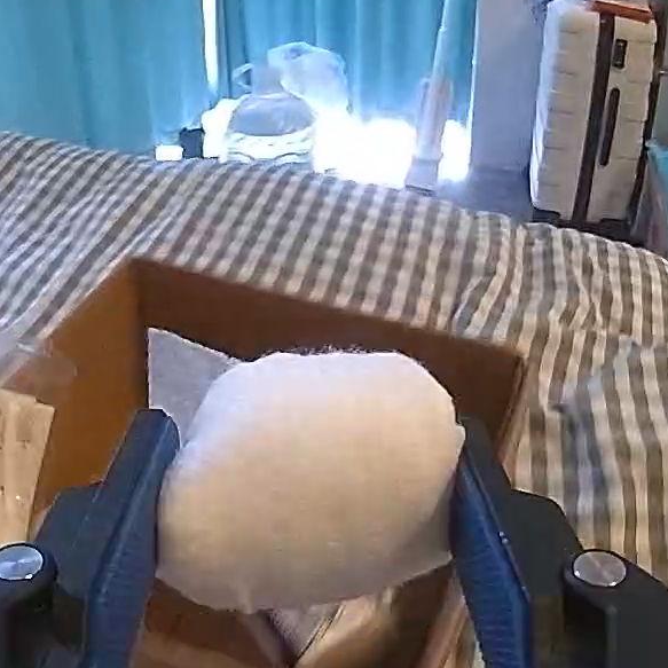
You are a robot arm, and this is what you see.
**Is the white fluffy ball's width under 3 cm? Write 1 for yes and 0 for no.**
0

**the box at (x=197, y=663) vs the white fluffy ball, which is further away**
The box

